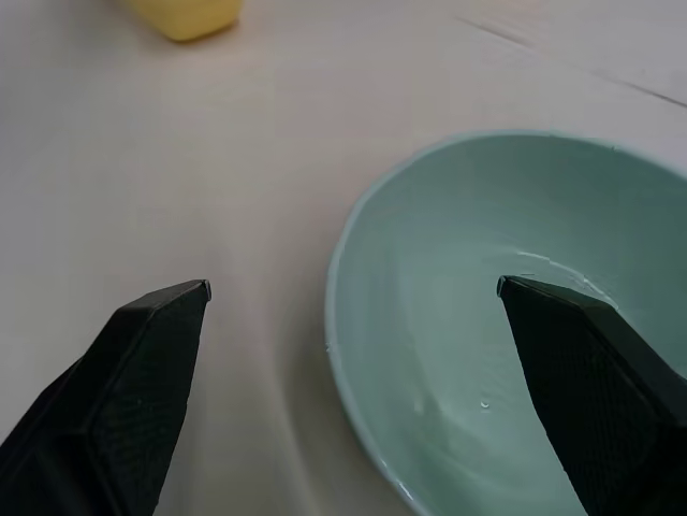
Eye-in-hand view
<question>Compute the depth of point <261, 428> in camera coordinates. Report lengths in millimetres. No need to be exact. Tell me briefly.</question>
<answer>The depth of point <261, 428> is 133 millimetres.</answer>
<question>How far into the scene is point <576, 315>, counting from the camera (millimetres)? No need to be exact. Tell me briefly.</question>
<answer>Measured from the camera, point <576, 315> is 73 millimetres away.</answer>
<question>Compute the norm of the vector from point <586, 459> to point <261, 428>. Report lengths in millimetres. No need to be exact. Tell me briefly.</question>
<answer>The straight-line distance between point <586, 459> and point <261, 428> is 93 millimetres.</answer>
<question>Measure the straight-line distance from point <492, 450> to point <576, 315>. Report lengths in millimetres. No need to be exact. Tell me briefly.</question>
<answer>The direct distance between point <492, 450> and point <576, 315> works out to 73 millimetres.</answer>
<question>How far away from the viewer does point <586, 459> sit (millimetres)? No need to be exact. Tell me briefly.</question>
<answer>Point <586, 459> sits 69 millimetres from the camera.</answer>
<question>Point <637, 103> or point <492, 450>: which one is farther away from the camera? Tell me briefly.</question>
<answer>Checking point <637, 103> against point <492, 450>, the farther from the camera turns out to be point <637, 103>.</answer>
